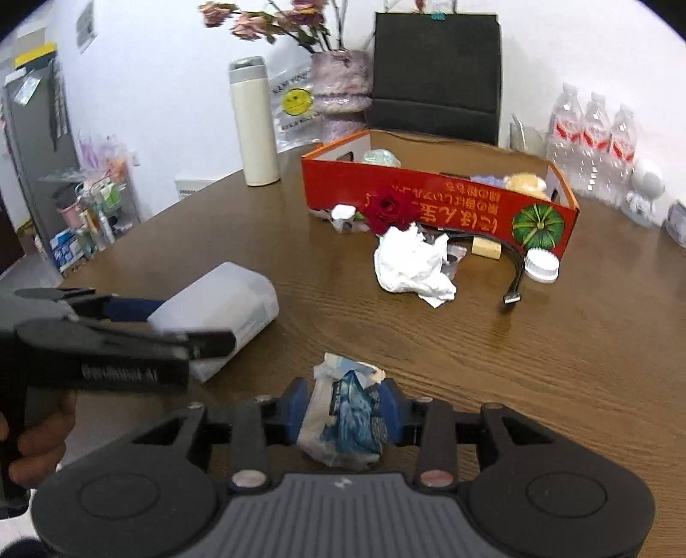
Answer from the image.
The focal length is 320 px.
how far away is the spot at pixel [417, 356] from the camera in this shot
That's 0.22 metres.
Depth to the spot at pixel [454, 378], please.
Roughly 0.20 metres from the viewpoint.
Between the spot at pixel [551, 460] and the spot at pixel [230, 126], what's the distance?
I get 1.12 metres.
